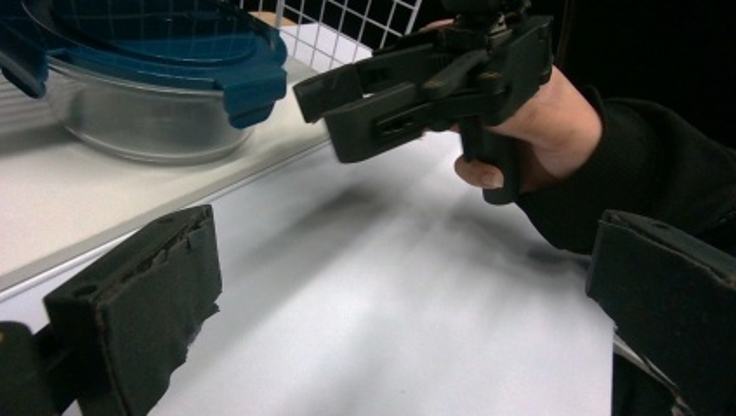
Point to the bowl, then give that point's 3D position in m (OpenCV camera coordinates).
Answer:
[158, 71], at (-0.105, -0.069, 0.188)

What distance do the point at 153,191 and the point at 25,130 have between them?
85mm

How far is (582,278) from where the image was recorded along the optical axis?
30.9 cm

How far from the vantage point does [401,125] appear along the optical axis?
0.162m

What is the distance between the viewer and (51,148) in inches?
8.54

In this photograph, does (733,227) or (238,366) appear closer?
(238,366)

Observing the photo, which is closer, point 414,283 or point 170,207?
point 170,207

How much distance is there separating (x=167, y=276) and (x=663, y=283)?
0.091 meters

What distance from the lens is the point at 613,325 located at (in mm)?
277

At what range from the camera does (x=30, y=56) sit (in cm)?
17.2

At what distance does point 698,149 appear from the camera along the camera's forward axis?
0.241 meters

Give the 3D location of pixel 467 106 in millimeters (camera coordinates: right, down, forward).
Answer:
(42, -43, 161)

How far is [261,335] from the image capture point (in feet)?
0.617

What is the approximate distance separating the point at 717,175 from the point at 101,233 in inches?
14.48

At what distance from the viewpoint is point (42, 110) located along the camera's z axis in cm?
23.7

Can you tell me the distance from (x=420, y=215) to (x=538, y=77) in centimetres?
14.5

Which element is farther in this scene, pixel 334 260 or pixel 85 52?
pixel 334 260

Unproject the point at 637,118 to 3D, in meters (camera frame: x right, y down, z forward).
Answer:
(0.182, -0.061, 0.252)
